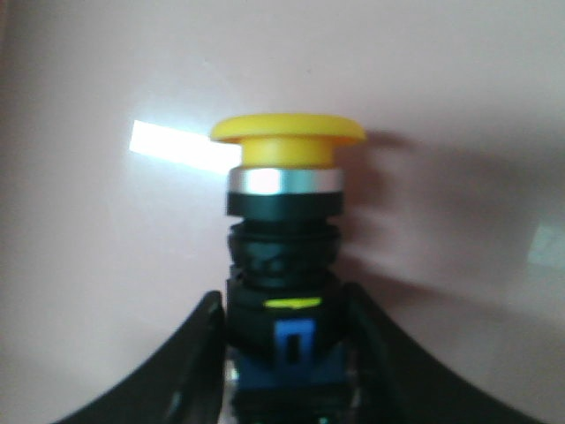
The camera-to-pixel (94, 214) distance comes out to 0.143 m.
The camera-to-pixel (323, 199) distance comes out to 0.097 m.
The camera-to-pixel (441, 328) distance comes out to 0.131 m.
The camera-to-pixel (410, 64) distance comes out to 0.126 m.
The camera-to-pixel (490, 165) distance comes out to 0.125 m.
